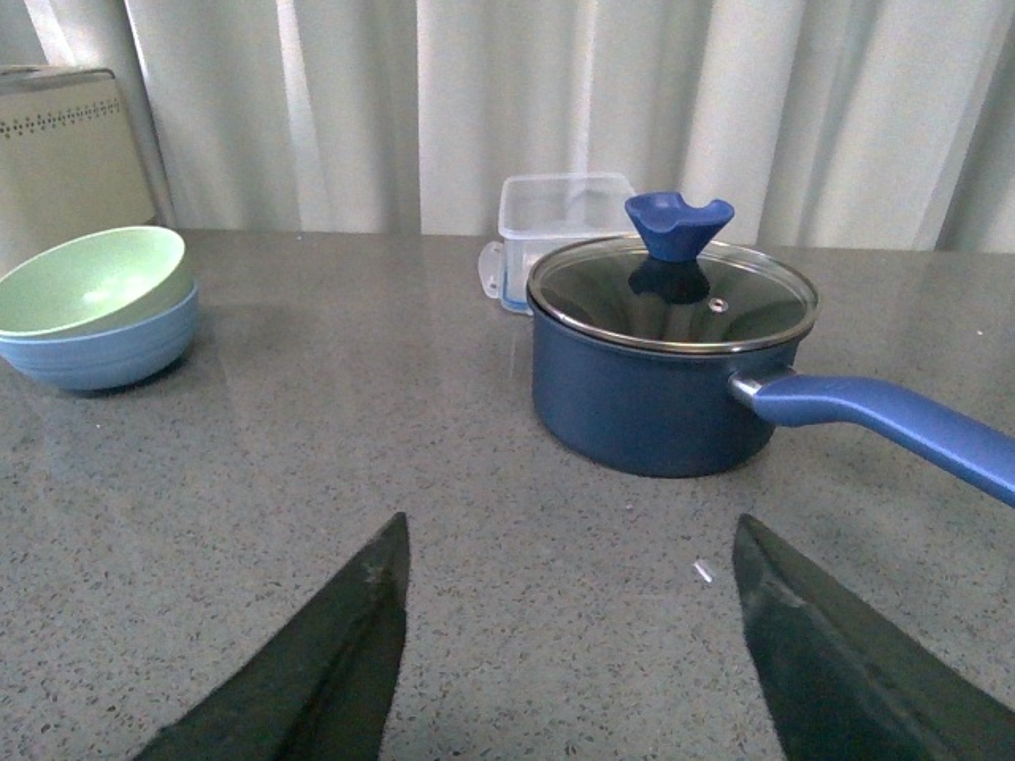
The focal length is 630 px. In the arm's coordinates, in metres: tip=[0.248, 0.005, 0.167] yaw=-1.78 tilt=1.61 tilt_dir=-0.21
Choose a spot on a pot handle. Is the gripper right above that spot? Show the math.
Pot handle: pixel (960, 444)
Where the gripper would land: below the image
Offset right in the image ≈ 0.160 m
Offset up in the image ≈ 0.121 m
Image right, in the arm's axes = (cos(yaw), sin(yaw)) = (cos(-1.78), sin(-1.78)) = (-0.208, -0.978)
Image up, in the arm's axes = (-sin(yaw), cos(yaw)) = (0.978, -0.208)
Move = offset right × image right + offset up × image up = 0.160 × (-0.208, -0.978) + 0.121 × (0.978, -0.208) = (0.085, -0.182) m
Goal = tip + move = (0.248, 0.005) + (0.085, -0.182) = (0.333, -0.177) m
Distance to move = √(0.085² + (-0.182)²) = 0.201 m
Lined up (within 0.02 m)? 0.201 ≥ 0.02, so no
